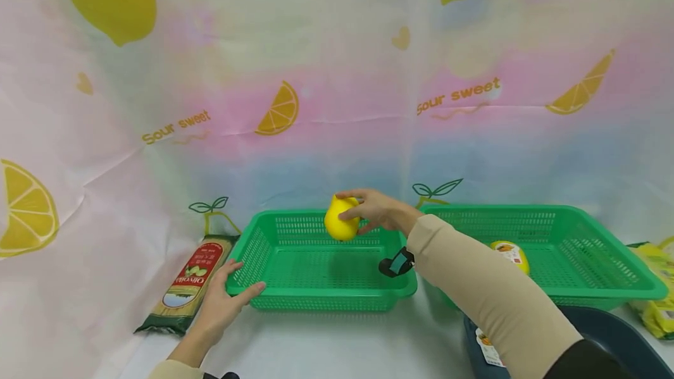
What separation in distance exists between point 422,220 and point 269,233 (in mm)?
413

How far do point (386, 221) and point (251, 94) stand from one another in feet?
1.197

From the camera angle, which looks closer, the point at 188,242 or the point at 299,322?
the point at 299,322

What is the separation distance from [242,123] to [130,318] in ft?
1.437

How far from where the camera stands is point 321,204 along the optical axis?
0.689 metres

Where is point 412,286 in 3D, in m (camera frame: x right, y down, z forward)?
(0.120, 0.171, 0.469)

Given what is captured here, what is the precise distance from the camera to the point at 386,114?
0.591 m

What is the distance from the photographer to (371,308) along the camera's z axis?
53.2 cm

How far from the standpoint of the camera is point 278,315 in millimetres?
548

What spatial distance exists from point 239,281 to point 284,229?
7.38 inches

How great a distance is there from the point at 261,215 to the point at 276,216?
32 mm

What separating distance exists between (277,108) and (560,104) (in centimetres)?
50.4

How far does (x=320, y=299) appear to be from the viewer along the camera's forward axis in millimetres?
557

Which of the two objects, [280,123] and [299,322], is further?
[280,123]

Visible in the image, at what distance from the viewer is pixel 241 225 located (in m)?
0.742

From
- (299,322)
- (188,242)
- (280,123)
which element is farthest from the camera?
(188,242)

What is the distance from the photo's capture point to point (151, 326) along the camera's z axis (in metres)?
0.515

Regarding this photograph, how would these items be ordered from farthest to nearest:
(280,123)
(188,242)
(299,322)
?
(188,242), (280,123), (299,322)

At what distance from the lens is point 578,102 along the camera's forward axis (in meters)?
0.522

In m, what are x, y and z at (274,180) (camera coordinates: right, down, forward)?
(-0.139, -0.023, 0.663)

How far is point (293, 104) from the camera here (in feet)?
1.943

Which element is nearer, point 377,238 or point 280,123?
point 280,123

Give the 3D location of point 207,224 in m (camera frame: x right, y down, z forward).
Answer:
(-0.325, 0.097, 0.743)
